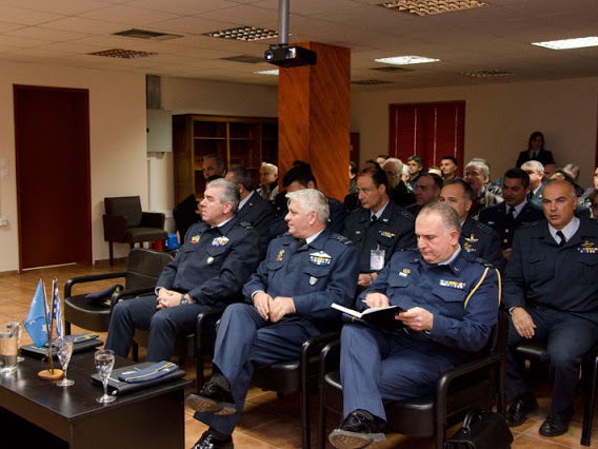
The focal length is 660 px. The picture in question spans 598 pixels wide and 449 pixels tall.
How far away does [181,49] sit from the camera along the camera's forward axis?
26.1 ft

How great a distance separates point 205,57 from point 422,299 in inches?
245

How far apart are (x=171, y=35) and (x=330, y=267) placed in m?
4.27

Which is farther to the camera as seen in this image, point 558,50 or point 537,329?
point 558,50

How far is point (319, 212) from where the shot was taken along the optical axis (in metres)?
3.97

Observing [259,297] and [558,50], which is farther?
[558,50]

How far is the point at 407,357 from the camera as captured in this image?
10.4ft

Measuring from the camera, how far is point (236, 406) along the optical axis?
135 inches

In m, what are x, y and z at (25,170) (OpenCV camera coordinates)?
(-3.89, -0.77, 9.35)

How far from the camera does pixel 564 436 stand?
12.3ft

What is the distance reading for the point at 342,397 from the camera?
3105mm

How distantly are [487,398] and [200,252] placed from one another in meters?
2.12

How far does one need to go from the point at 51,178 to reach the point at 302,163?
4662mm

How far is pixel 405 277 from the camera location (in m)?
3.43

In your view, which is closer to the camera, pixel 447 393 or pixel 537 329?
pixel 447 393

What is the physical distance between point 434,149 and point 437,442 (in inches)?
423

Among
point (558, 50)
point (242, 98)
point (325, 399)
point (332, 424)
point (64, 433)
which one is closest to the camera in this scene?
point (64, 433)

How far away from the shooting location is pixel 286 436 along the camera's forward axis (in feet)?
12.4

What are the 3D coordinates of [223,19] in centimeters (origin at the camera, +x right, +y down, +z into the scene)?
(-71, -192, 621)

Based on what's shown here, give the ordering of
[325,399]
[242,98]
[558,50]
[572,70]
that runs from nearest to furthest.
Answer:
[325,399] → [558,50] → [572,70] → [242,98]

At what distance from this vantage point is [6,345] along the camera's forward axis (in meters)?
3.14

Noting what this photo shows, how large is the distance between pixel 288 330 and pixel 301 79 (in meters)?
4.16

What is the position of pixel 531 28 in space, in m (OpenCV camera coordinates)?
(2.33, -1.96, 6.69)
